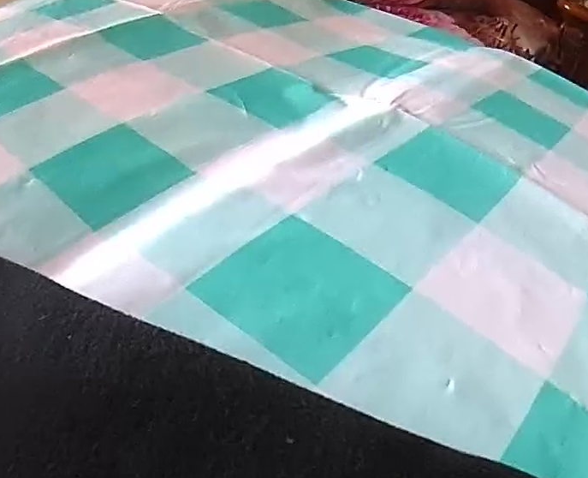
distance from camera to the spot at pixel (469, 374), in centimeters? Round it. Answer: About 16cm.
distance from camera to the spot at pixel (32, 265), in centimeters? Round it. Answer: About 18cm.
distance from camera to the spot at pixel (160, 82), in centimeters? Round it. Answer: About 30cm.
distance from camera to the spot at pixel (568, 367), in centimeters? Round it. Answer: About 17cm.
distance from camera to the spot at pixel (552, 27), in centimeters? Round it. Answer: About 103cm.
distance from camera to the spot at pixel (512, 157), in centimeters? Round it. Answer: About 28cm.
